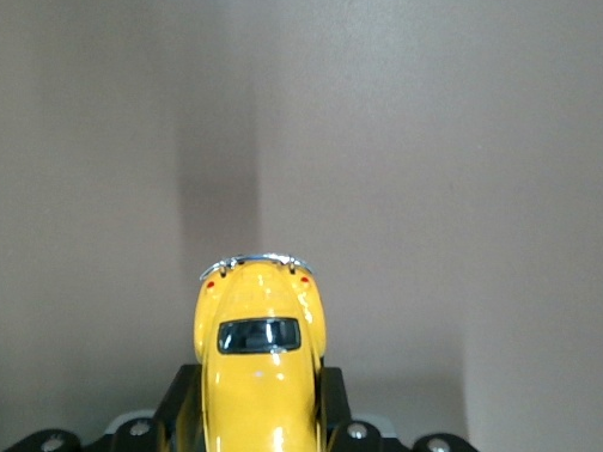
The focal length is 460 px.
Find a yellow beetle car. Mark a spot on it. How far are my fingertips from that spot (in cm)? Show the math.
Where the fingertips would meet: pixel (263, 394), depth ≈ 16.4 cm
Yellow beetle car: pixel (260, 319), depth ≈ 15.0 cm
Forward = object depth - fingertip depth = 15.0 - 16.4 = -1.4 cm
Right of the fingertips ≈ 0.0 cm
Down from the fingertips ≈ -2.9 cm
Distance = √(forward² + right² + down²) = √((-1.4)² + 0.0² + (-2.9)²) = 3.2 cm
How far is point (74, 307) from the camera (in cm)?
29.4
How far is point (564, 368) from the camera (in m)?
0.310
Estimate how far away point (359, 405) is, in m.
0.307
